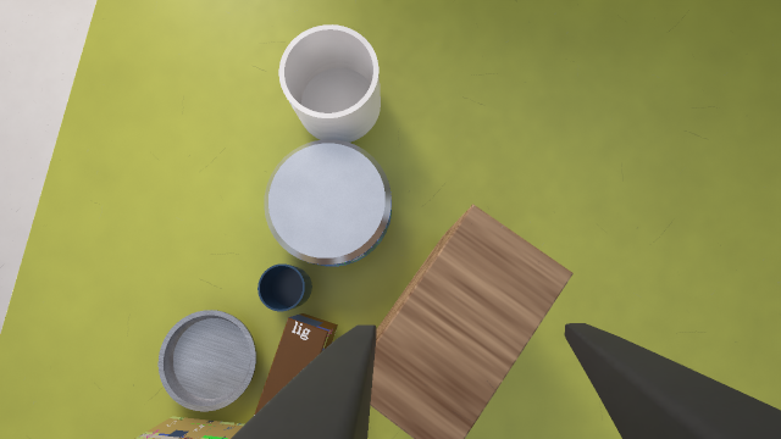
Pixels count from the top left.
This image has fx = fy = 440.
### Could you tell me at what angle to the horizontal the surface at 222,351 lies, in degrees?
approximately 0°

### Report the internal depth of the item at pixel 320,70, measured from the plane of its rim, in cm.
approximately 5 cm

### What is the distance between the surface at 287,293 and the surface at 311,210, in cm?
approximately 7 cm

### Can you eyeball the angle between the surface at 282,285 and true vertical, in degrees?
approximately 90°

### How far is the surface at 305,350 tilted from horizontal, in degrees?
approximately 0°

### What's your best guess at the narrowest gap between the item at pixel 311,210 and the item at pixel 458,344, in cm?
approximately 3 cm

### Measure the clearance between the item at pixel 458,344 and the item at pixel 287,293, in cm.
approximately 5 cm

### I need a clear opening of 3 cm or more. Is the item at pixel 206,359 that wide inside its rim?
yes

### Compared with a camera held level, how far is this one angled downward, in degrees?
approximately 81°

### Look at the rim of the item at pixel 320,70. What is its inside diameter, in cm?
approximately 6 cm

